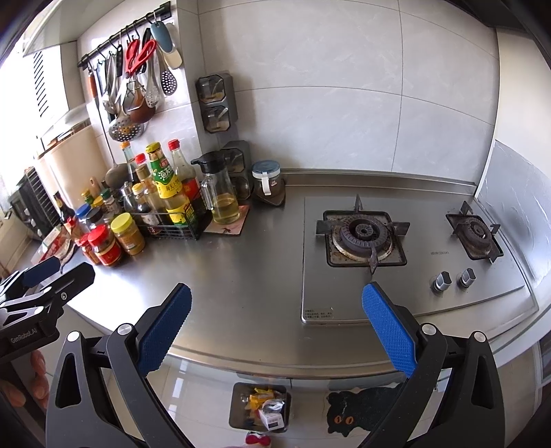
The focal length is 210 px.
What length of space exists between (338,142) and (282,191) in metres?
0.243

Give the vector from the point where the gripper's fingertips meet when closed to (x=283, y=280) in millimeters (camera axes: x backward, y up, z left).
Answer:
(-306, -77, -16)

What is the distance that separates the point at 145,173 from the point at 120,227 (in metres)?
0.164

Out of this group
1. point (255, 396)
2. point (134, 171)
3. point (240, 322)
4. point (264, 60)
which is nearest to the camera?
point (240, 322)

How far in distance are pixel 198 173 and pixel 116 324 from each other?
466 millimetres

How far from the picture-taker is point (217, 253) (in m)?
0.510

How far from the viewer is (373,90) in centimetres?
48.6

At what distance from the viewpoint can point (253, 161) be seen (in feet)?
2.283

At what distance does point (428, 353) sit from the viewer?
0.165 feet

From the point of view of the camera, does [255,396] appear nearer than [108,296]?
No

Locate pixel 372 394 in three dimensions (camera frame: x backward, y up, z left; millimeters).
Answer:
(-744, -865, -503)

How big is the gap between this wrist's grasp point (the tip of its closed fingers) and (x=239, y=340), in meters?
0.279

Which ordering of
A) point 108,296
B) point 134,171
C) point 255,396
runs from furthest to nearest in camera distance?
point 255,396 > point 134,171 > point 108,296

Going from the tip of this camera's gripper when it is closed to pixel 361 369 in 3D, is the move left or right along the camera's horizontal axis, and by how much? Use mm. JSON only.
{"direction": "right", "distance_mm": 144}

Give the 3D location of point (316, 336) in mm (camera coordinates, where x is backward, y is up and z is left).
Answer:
(-335, -195, -74)

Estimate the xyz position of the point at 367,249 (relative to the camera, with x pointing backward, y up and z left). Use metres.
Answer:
(-0.442, -0.052, -0.207)

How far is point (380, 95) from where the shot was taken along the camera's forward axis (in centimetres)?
48.8

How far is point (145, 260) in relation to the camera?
19.93 inches

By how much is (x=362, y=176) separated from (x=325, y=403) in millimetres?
1060

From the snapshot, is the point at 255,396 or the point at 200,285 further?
the point at 255,396

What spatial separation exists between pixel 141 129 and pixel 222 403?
1.254 metres

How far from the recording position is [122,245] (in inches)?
19.46

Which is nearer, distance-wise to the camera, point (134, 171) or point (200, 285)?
point (200, 285)

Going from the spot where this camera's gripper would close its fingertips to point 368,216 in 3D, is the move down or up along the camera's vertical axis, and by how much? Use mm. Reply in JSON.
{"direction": "up", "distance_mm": 63}

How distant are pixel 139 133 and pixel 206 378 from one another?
3.892ft

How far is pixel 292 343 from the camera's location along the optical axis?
33.1cm

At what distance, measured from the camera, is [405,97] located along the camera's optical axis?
0.472 metres
